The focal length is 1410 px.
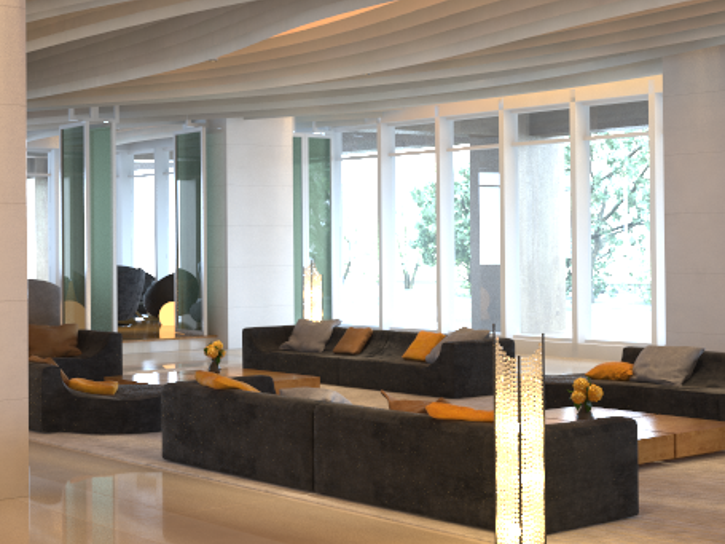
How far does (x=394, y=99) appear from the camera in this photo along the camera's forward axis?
1961cm

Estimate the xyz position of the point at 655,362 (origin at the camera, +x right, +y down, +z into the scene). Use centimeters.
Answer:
(263, 81, 1272)

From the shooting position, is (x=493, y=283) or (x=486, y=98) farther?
(x=493, y=283)

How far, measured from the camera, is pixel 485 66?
15834mm

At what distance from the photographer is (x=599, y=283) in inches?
759

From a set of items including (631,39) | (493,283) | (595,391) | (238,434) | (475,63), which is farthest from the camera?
(493,283)

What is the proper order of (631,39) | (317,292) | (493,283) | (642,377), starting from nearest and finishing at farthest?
(642,377)
(631,39)
(317,292)
(493,283)

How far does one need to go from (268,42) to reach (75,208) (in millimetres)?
5743

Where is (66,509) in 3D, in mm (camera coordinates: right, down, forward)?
(-1798, 1439, 8628)

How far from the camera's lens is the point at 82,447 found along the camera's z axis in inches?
439

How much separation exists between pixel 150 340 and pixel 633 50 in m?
9.63

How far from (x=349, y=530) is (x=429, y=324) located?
14.1 m

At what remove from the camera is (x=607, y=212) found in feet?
62.8

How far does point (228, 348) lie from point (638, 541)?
14501 millimetres

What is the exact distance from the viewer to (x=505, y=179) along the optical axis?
2035 cm

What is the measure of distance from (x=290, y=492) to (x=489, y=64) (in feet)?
25.9

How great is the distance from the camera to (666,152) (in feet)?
49.2

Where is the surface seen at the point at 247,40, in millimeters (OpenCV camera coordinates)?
(-1104, -2225, 13540)

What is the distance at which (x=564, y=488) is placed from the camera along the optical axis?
771 cm

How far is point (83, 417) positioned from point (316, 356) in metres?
4.51

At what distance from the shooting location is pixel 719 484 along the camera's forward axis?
9209 mm

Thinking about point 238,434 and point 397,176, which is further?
point 397,176

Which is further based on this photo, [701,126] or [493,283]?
[493,283]
